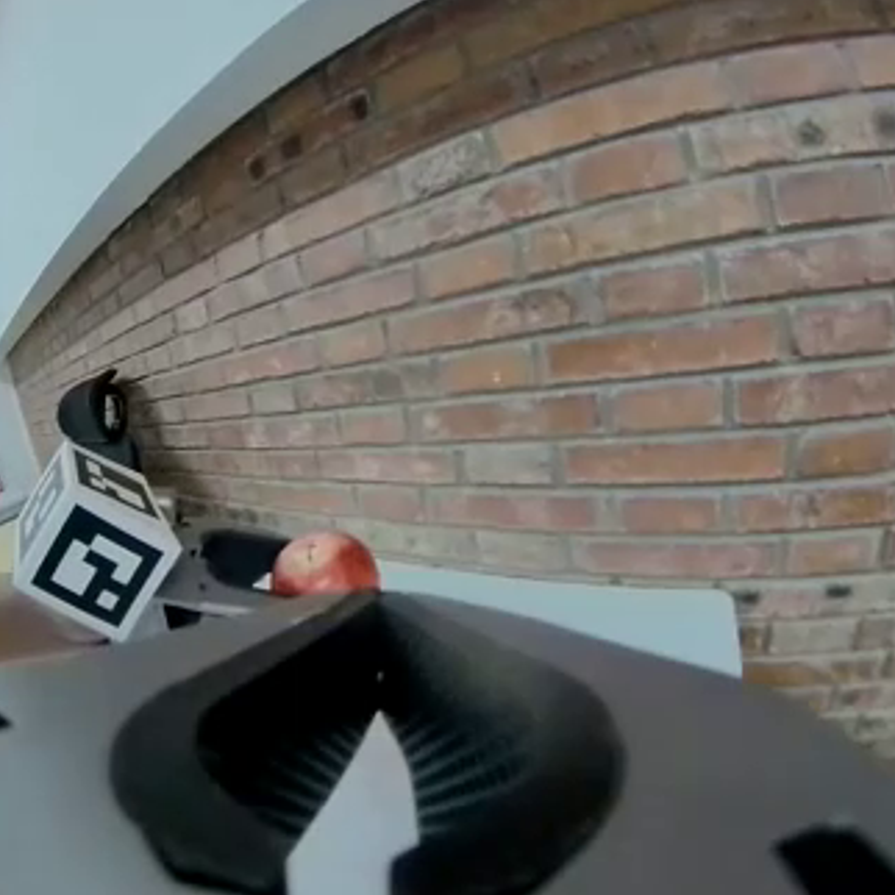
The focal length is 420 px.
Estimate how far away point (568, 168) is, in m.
0.364
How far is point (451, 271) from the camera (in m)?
0.455
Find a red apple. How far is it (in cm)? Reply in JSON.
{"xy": [318, 560], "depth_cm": 27.7}
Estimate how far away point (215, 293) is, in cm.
66.5
